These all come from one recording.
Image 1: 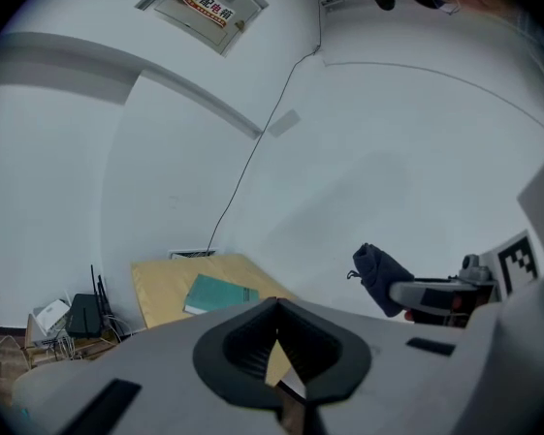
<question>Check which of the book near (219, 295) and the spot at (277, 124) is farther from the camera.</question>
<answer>the spot at (277, 124)</answer>
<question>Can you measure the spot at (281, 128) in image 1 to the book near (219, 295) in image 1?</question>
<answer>92.0 cm</answer>
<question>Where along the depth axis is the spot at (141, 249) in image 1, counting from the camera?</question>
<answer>56.8 cm</answer>
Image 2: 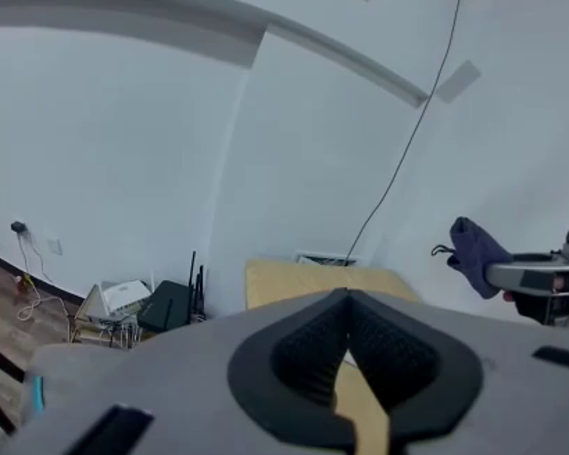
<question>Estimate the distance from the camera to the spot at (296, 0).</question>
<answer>42.0 cm</answer>
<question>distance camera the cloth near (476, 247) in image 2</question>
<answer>16.2 cm</answer>
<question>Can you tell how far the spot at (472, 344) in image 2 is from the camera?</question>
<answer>4.5 cm</answer>
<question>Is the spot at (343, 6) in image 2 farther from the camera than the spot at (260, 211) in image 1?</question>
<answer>no</answer>
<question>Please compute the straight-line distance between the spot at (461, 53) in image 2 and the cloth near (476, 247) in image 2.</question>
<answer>85.0 cm</answer>
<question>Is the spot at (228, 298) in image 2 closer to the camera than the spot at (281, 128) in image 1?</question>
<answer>no</answer>
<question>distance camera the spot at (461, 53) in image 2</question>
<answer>42.4 cm</answer>
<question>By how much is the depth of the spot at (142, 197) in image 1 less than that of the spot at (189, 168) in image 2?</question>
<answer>26.6 cm</answer>
